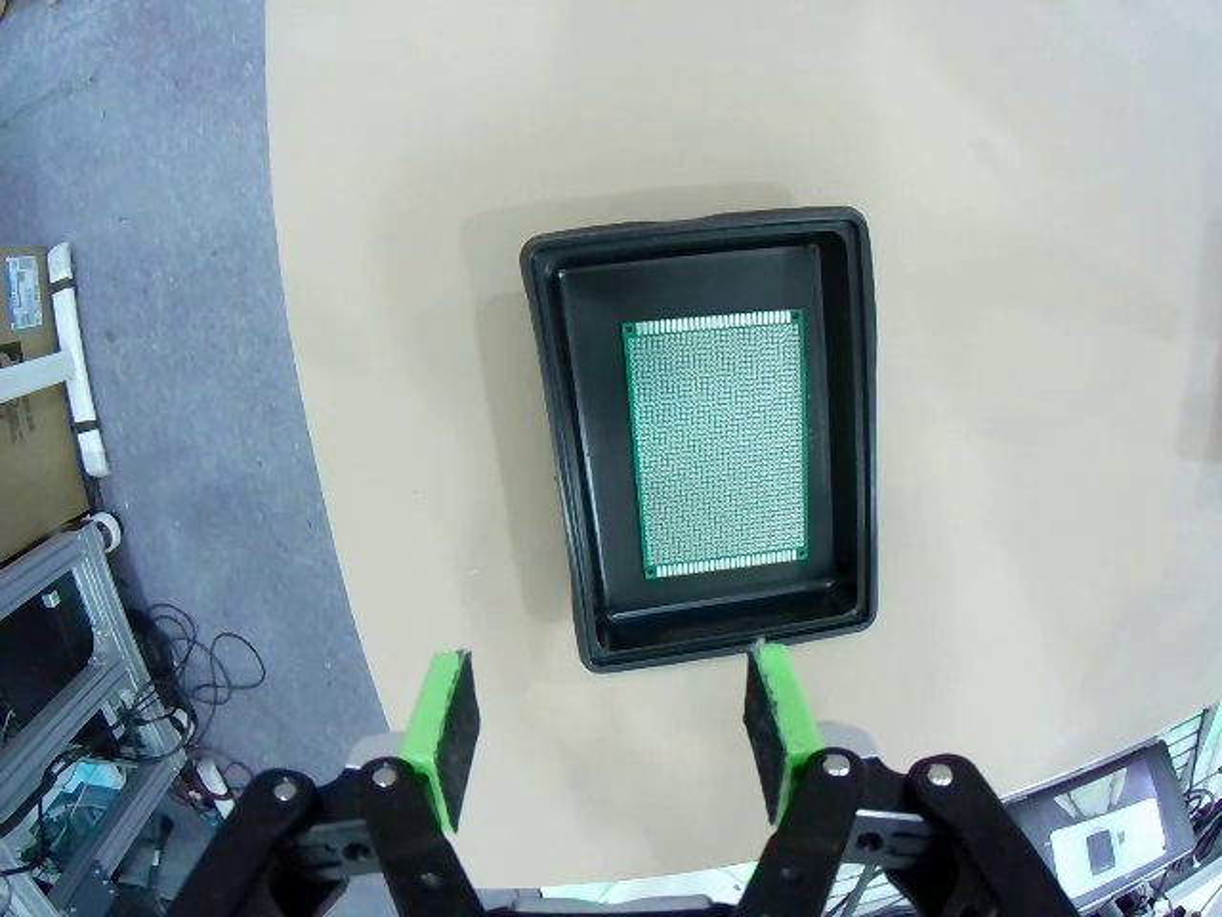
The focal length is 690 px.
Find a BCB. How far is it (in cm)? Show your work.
Position in the image: (720, 446)
Edge pixels: (712, 316), (732, 567)
Size in the image = sqrt((732 - 712)^2 + (567 - 316)^2) = 252 px
Physical size: about 11.7 cm
Distance from the camera = focal length * physical size / size in the image = 690 * 11.7 / 252 = 32.0 cm
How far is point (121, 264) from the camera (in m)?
1.041
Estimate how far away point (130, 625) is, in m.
1.264
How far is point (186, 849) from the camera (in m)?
1.463
